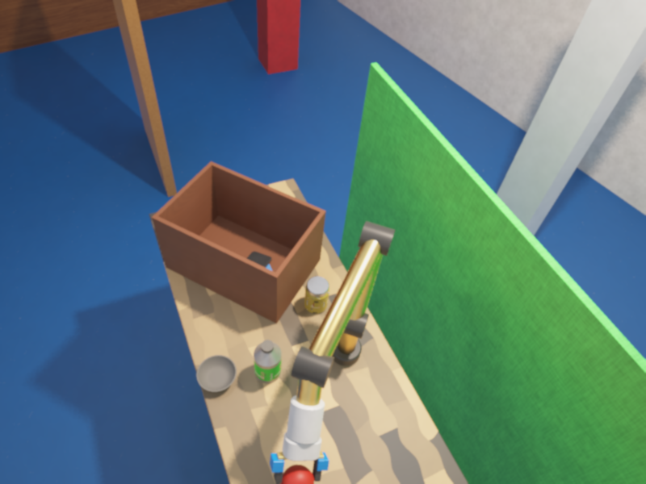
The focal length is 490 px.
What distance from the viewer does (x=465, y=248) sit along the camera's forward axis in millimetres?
1319

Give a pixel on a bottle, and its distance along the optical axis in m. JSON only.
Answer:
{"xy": [267, 361], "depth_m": 1.167}

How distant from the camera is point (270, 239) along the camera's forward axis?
1543mm

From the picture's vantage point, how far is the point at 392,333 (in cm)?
193.7

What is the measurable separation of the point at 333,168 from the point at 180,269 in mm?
1645

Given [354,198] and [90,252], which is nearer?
[354,198]

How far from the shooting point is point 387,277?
72.21 inches

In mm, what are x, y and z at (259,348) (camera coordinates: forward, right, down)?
(1177, -152, 257)

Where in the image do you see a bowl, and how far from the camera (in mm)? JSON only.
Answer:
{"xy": [216, 373], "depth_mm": 1248}

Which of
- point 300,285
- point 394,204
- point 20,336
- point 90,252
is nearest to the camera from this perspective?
point 300,285

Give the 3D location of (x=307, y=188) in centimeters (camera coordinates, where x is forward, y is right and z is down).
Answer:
(277.8, -8.9, -30.4)

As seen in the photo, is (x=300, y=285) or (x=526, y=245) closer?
(x=526, y=245)

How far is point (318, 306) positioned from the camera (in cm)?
135.1

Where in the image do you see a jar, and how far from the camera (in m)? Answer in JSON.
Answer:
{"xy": [316, 294], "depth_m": 1.312}

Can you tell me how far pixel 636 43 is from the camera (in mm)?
1617

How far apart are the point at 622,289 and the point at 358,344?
6.097 ft

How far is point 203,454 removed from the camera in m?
1.829

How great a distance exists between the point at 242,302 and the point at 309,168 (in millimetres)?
1636

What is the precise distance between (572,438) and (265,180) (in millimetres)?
2057

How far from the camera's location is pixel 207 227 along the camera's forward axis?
1.557 meters
